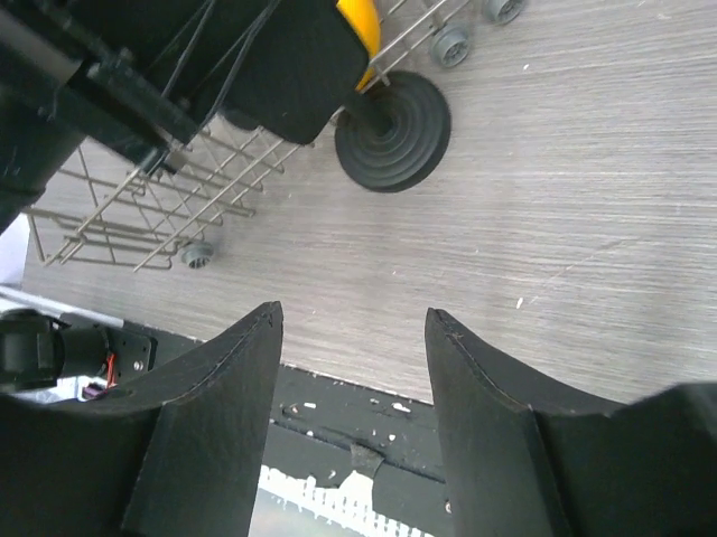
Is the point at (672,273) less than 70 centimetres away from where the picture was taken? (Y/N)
Y

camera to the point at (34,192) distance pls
approx. 15.5 centimetres

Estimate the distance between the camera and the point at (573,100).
approx. 33.8 centimetres

